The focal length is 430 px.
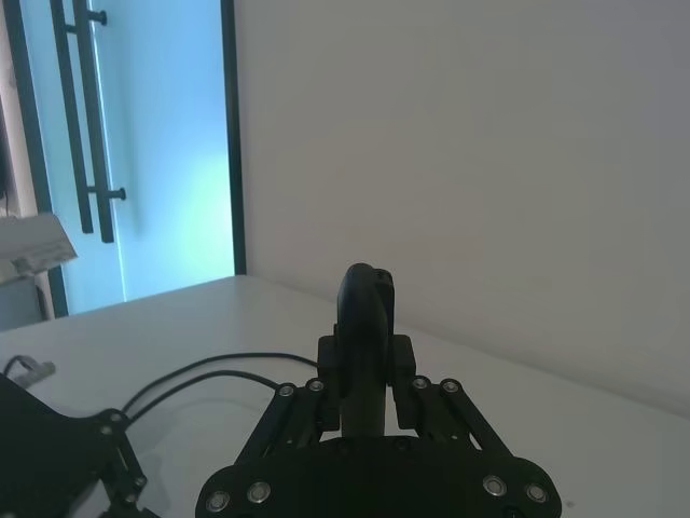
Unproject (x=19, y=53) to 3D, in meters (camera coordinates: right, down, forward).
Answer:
(-1.233, -0.776, 1.597)

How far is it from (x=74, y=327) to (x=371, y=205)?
1.363 ft

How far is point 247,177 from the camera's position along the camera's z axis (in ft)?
2.42

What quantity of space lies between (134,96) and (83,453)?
3.544 feet

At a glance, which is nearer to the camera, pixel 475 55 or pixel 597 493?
pixel 597 493

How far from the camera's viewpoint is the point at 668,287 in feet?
1.22

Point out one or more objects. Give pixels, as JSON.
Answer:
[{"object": "glass door", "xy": [141, 151]}]

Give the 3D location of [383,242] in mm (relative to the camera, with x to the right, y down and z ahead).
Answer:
(51, -21, 571)

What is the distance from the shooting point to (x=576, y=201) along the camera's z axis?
0.41 m

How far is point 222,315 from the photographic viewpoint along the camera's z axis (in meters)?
0.58

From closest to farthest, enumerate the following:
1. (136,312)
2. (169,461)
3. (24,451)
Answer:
(24,451), (169,461), (136,312)

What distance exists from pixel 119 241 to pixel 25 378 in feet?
3.83

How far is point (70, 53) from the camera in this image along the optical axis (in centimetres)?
123.7

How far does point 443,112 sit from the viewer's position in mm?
481

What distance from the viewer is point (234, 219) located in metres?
0.77

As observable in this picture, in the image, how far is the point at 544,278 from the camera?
441 mm

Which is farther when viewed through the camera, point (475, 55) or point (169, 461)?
point (475, 55)

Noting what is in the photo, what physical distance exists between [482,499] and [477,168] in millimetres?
419
